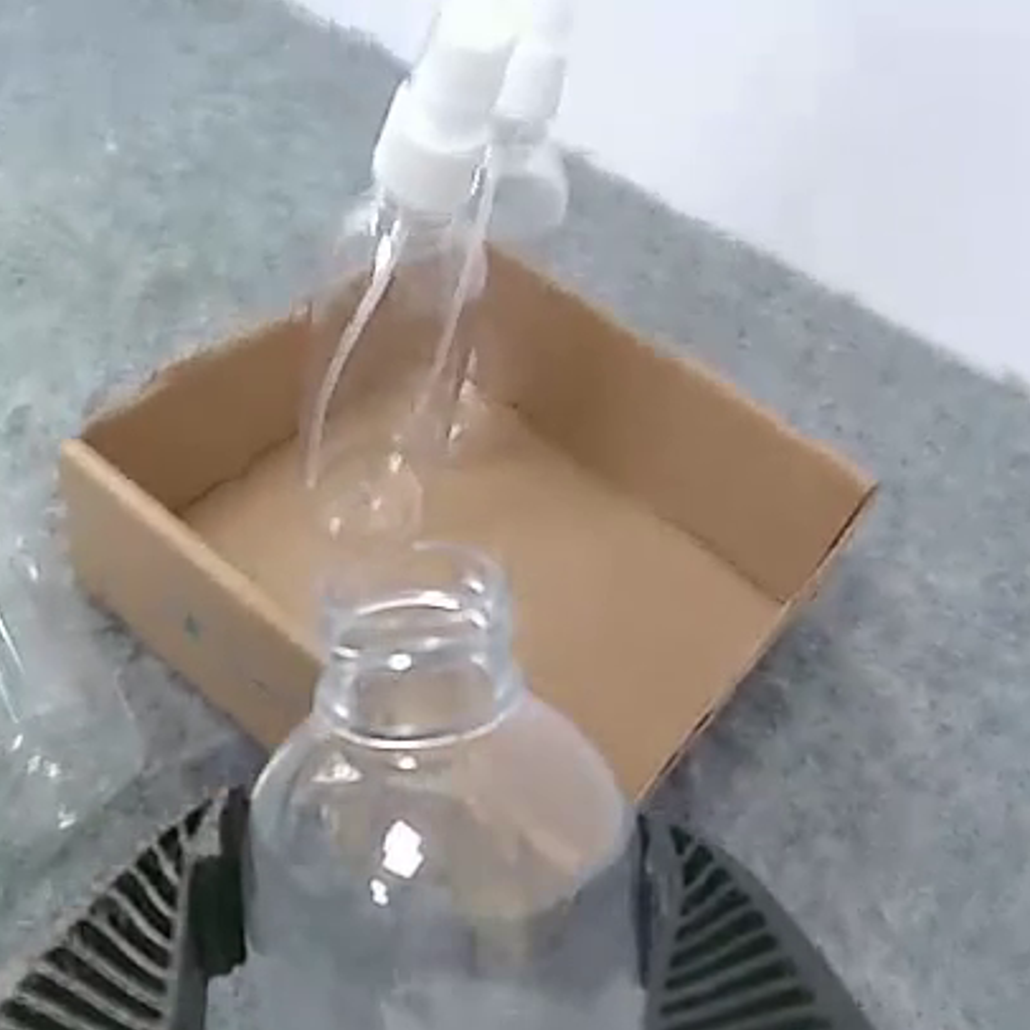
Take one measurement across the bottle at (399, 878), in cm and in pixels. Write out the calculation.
Physical span ≈ 4.2 cm
Endpoints: (247, 884), (635, 871)
Apparent span = √((635 − 247)² + (884 − 871)²) = 388 px
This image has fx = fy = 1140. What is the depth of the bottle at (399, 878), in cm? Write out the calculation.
Depth = focal length × physical span / apparent span = 1140 × 4.2 / 388 = 12.3 cm
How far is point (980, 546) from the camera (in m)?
0.38
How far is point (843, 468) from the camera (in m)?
0.31
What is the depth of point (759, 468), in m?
0.33
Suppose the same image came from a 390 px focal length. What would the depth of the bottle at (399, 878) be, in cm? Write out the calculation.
Depth = focal length × physical span / apparent span = 390 × 4.2 / 388 = 4.2 cm
